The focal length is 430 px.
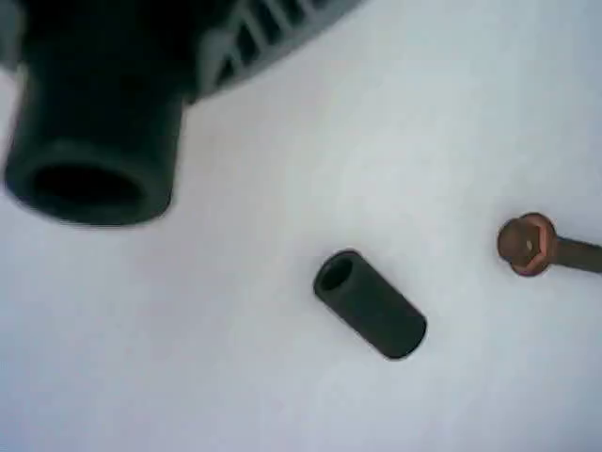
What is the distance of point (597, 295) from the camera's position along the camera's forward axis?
20.8cm

